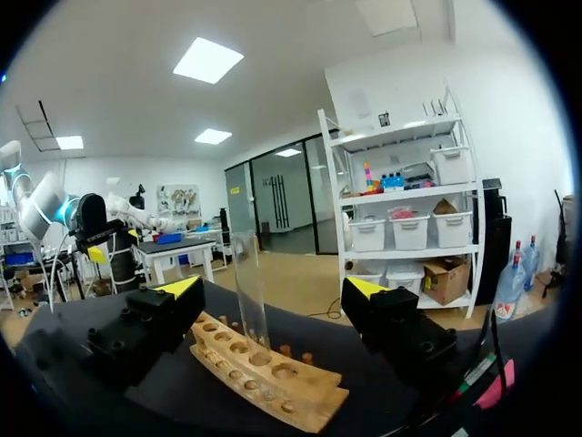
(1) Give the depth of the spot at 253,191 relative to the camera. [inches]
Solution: 182.6in
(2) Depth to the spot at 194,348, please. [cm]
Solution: 23.0cm
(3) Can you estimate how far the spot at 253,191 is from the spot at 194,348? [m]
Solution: 4.491m
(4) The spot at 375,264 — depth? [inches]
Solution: 59.1in
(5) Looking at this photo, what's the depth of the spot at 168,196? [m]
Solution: 4.652m
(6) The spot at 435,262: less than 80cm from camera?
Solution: nope
